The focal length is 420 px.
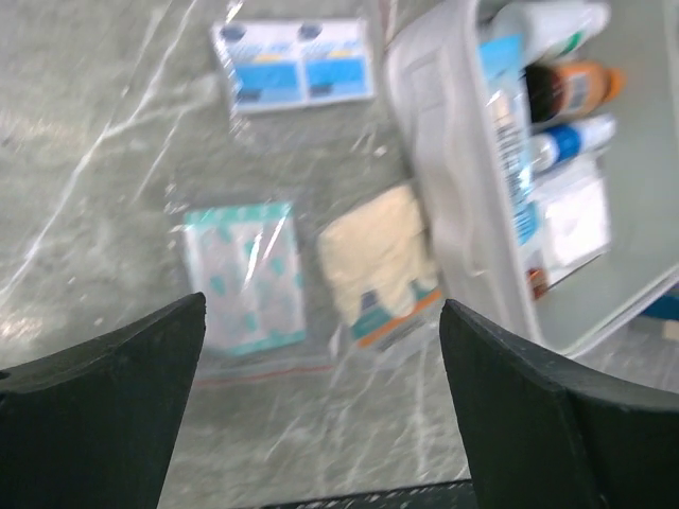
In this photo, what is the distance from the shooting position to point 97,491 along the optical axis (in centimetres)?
8.4

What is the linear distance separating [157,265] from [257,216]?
6.5cm

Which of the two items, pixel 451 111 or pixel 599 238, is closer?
pixel 451 111

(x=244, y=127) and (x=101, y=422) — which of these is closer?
(x=101, y=422)

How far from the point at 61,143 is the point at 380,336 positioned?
23.2 cm

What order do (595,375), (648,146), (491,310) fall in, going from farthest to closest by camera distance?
1. (648,146)
2. (491,310)
3. (595,375)

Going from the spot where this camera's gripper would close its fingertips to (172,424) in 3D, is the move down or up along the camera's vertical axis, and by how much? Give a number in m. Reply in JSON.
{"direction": "down", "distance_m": 0.031}

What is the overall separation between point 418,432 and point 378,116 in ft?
0.81

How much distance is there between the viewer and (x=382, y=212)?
29.4 centimetres

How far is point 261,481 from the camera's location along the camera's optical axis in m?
0.28

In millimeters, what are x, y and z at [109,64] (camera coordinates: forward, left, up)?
(218, 121, 103)

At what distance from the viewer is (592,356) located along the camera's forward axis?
437 mm

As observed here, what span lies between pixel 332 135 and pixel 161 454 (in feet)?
0.72

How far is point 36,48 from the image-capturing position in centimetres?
20.4

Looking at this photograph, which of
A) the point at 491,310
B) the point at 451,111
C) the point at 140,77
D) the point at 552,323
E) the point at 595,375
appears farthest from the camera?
the point at 552,323

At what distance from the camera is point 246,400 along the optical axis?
26.8cm

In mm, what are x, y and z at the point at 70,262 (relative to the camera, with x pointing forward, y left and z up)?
(217, 141, -3)

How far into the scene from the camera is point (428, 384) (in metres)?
0.34

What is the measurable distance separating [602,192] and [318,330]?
29.4 centimetres

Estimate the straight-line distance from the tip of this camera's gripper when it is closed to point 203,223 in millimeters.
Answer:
128

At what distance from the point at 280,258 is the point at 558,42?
0.26m

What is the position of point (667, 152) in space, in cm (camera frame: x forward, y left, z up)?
(34.9, -28.0, 8.9)

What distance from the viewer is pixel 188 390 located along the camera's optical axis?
0.13 m

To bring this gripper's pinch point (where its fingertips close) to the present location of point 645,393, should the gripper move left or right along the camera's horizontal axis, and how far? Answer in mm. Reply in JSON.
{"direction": "right", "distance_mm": 57}

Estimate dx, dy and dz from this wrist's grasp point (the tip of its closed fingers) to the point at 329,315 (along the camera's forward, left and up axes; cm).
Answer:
(14.1, 0.0, -2.3)

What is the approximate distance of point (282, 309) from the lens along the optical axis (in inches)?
10.78

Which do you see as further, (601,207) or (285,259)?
(601,207)
